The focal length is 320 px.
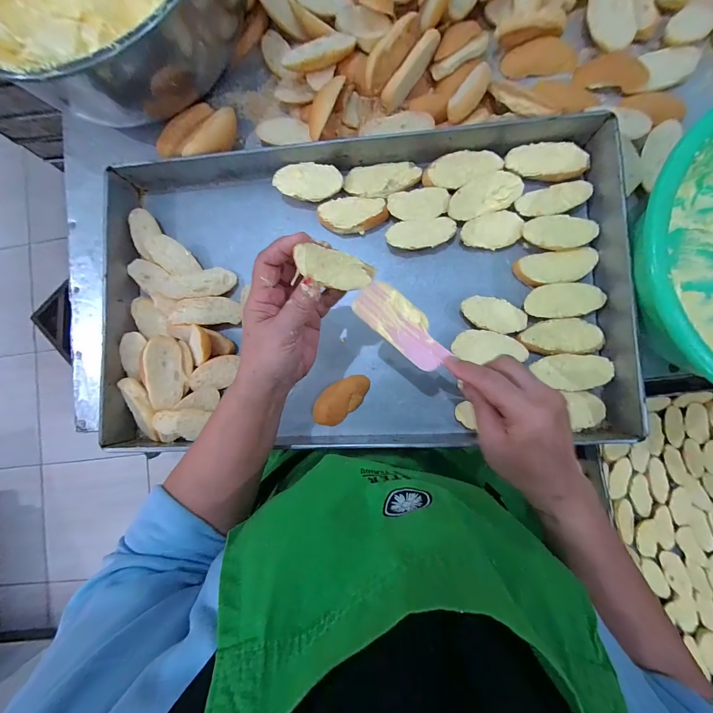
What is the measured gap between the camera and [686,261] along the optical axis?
37.0cm

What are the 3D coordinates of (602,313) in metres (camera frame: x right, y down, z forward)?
(0.290, -0.051, 0.373)

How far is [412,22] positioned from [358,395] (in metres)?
0.447

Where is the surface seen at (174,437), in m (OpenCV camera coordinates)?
(-0.227, 0.101, 0.394)

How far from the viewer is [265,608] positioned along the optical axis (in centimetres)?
17.2

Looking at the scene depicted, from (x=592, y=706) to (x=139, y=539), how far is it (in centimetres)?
31.2

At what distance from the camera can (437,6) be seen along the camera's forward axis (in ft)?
1.223

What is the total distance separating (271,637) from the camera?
16.1 centimetres

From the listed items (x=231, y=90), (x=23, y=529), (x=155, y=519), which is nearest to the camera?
(x=155, y=519)

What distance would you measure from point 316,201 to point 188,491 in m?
0.359

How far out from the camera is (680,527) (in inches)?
27.04

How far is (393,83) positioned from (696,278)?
1.393 ft

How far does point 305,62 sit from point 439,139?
7.44 inches

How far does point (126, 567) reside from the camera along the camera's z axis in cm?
24.7

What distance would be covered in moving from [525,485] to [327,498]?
0.152 metres

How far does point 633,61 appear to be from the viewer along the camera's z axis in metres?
0.374

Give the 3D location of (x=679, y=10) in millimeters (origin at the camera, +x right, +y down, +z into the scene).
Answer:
(390, -419, 382)

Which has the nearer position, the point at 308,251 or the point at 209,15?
the point at 308,251

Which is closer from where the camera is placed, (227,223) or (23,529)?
(227,223)

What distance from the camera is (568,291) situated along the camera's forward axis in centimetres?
36.4

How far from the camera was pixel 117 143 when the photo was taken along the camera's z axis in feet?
1.644

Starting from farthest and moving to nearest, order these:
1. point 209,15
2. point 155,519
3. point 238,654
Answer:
1. point 209,15
2. point 155,519
3. point 238,654
